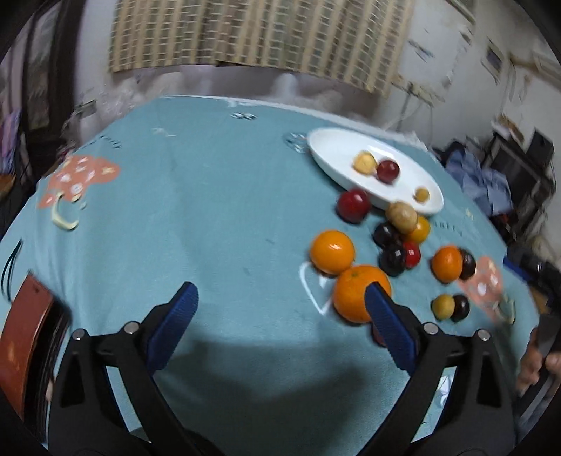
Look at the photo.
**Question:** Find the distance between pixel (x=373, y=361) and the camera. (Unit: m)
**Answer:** 0.128 m

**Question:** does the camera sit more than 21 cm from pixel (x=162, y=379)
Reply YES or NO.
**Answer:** NO

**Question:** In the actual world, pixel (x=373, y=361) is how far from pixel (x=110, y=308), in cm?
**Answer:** 20.3 cm

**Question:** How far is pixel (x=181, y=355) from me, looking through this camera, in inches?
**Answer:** 4.3 in

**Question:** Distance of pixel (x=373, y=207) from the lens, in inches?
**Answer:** 10.9 in

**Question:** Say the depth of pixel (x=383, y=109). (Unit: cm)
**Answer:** 99.2 cm

